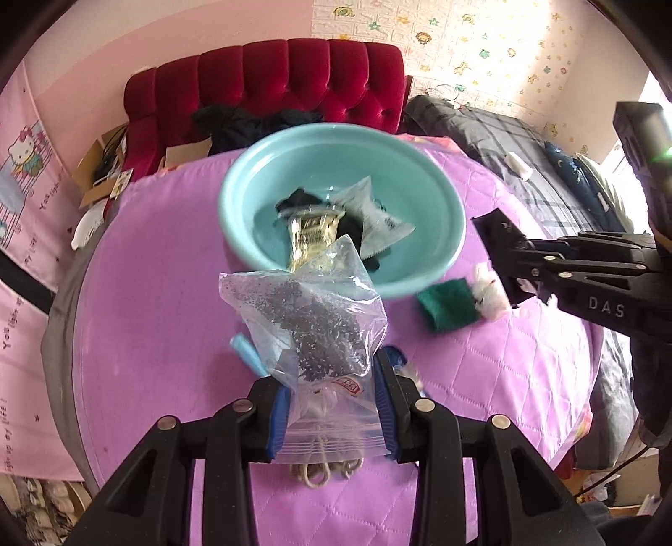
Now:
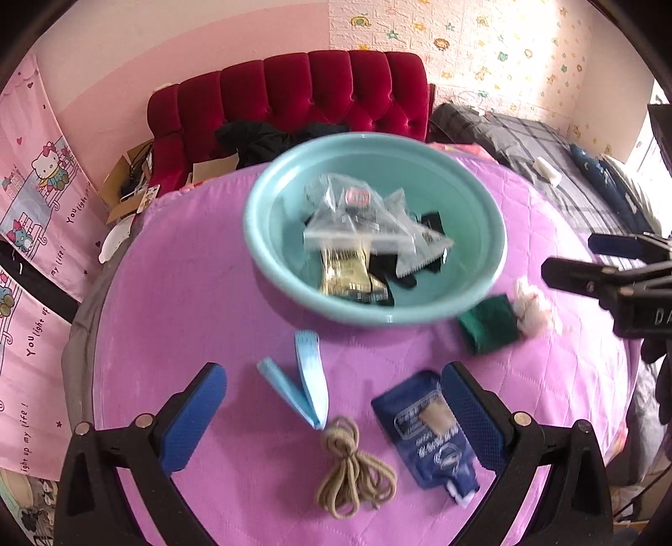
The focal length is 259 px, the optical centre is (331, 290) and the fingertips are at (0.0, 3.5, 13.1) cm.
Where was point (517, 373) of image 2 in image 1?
[476, 351]
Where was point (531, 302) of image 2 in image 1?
[490, 286]
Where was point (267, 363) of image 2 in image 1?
[239, 339]
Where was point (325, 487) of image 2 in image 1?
[297, 458]
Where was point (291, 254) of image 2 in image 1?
[261, 237]
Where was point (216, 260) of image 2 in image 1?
[190, 242]
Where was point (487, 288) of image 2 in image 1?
[445, 270]
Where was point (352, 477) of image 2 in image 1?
[322, 449]
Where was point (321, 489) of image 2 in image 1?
[294, 460]
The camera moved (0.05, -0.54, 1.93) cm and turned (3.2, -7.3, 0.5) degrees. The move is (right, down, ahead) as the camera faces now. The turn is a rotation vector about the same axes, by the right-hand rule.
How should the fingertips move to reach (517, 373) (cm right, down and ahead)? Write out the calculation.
Same point in image 1: (476, 351)
Lens distortion: too large to triangulate
Depth by eye ≈ 23.1 cm
Right of the camera ≈ 21.6 cm
Down from the camera ≈ 9.6 cm
From the fingertips = (right, down, depth) - fingertips = (21.6, 9.6, 23.1) - (0.0, 3.5, 13.1) = (21.6, 6.1, 10.0) cm
If I closed now, would that point be between the fingertips? no
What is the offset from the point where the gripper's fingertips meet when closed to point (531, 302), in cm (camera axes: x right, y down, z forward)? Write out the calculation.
Same point in image 1: (490, 286)
Lens distortion: too large to triangulate
Depth by eye ≈ 22.9 cm
Right of the camera ≈ 22.8 cm
Down from the camera ≈ 1.4 cm
From the fingertips = (right, down, depth) - fingertips = (22.8, 1.4, 22.9) - (0.0, 3.5, 13.1) = (22.8, -2.1, 9.8) cm
If I closed now, would that point be between the fingertips? no
